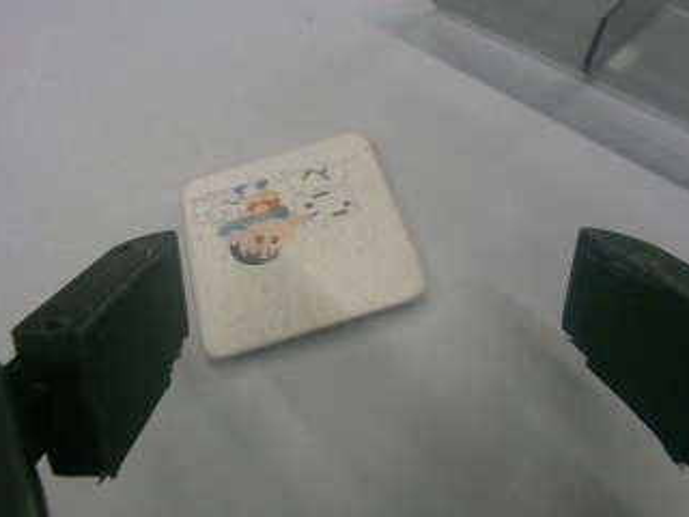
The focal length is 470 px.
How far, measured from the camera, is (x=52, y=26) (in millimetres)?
193

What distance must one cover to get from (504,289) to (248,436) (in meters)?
0.071

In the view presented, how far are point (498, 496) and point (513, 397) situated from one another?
0.021 meters

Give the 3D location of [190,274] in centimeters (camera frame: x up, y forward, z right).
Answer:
(-0.4, 12.8, -4.2)

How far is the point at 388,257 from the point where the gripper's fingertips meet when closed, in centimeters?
1.2

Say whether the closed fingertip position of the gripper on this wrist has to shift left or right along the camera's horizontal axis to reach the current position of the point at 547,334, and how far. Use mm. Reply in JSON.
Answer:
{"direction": "right", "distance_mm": 40}

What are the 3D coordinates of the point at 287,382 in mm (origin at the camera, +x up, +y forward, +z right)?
(-30, 112, -14)

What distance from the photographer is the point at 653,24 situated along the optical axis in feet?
0.511

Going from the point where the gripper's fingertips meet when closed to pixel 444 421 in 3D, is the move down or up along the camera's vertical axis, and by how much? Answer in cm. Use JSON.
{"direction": "down", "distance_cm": 3.0}

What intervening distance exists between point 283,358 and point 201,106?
96 millimetres

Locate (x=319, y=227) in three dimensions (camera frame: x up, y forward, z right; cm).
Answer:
(0.8, 12.7, -0.7)

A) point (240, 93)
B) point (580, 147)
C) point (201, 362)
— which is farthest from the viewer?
point (240, 93)

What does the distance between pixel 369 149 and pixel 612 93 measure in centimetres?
7.8

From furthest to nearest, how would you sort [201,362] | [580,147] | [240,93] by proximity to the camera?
1. [240,93]
2. [580,147]
3. [201,362]

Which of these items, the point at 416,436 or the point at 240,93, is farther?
the point at 240,93

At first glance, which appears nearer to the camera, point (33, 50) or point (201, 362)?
point (201, 362)

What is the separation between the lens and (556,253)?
4.78 inches

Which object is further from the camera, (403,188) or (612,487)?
(403,188)

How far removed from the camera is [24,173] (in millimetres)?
154

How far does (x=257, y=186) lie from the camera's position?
0.447 feet

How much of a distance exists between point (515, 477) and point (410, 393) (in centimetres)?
2.7

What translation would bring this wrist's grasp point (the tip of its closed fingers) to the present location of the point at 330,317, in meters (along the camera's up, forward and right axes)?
(-0.008, 0.004, -0.012)

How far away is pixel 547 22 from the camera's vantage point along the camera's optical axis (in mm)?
160

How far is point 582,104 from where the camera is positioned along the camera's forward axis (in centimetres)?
14.4

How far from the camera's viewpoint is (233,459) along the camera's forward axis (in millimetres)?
105

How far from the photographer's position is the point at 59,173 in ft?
0.498

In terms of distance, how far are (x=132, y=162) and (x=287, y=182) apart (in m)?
0.055
